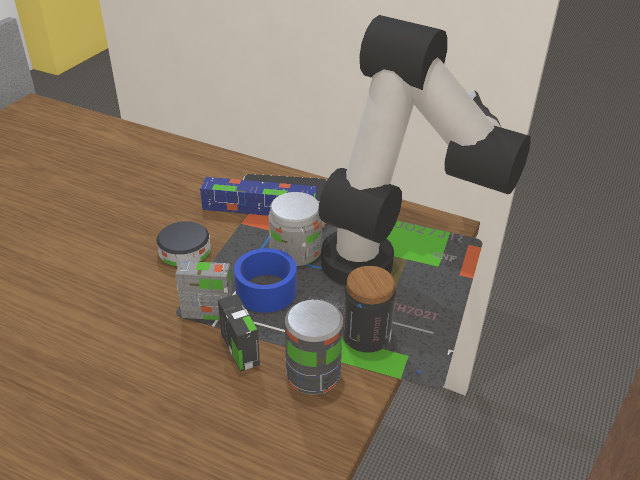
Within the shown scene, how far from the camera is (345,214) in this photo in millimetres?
1008

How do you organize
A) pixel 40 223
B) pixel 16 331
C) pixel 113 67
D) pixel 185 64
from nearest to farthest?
pixel 16 331
pixel 40 223
pixel 185 64
pixel 113 67

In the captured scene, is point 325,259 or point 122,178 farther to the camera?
point 122,178

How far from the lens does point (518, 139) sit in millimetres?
958

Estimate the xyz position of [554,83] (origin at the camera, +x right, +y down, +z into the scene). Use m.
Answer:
(1.192, -0.796, 3.475)

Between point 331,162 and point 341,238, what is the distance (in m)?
0.64

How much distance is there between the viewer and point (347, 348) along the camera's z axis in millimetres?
973

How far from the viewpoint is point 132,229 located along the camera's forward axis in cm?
118.0

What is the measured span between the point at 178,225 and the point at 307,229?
0.744 feet

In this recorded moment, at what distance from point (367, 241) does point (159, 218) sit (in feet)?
1.29

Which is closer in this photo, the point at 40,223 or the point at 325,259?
the point at 325,259

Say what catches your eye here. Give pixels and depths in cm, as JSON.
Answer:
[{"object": "jar", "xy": [296, 226], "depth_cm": 105.6}]

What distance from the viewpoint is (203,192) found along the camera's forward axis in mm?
1201

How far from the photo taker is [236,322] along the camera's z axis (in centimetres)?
91.1

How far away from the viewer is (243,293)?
1.02 m

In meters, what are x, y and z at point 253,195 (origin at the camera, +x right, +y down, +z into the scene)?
(-0.116, -0.078, 1.191)

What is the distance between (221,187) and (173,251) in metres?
0.17

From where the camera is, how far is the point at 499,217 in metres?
1.54
